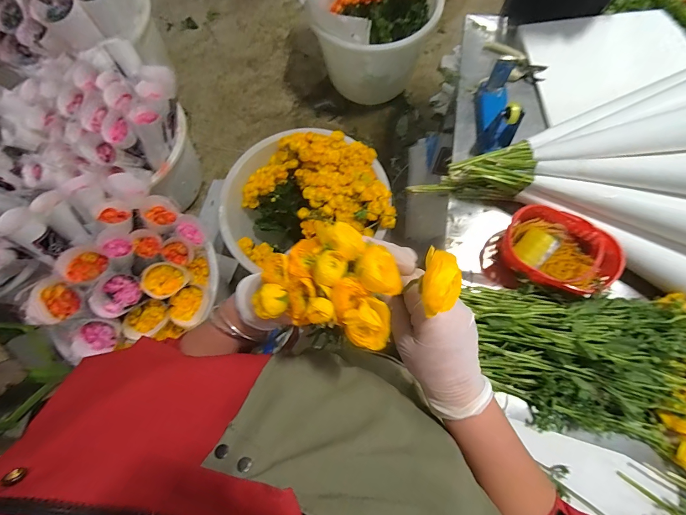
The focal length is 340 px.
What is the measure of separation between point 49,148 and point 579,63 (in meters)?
1.663

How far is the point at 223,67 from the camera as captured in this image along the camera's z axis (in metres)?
1.950

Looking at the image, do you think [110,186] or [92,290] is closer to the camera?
[92,290]

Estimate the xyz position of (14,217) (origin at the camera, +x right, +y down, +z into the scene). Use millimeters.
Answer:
(-948, -116, 978)

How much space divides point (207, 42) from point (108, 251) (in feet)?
5.263

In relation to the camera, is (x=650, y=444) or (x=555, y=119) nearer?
(x=650, y=444)

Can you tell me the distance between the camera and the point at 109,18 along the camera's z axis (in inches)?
50.20

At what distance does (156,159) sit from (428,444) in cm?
130.2

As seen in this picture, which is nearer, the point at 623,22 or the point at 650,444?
the point at 650,444

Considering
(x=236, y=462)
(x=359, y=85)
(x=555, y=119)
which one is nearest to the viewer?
(x=236, y=462)

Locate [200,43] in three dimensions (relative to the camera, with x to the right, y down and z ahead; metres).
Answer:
(-0.848, -1.275, 2.019)

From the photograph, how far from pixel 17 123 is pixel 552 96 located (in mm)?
1668

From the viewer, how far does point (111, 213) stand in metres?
1.086

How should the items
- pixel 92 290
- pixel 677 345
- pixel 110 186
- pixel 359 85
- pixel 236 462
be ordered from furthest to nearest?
1. pixel 359 85
2. pixel 110 186
3. pixel 92 290
4. pixel 677 345
5. pixel 236 462

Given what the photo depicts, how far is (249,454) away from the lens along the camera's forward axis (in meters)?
0.232

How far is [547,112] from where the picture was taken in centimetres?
82.2

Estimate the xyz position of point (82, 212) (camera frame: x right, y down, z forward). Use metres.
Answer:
(-0.834, -0.144, 1.086)

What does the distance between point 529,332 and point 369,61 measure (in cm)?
128.8

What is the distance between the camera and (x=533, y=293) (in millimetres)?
666

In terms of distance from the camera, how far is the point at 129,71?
1.323 m

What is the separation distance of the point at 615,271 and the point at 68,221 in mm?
1441

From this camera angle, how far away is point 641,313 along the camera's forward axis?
1.935ft

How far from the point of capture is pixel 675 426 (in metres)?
0.584
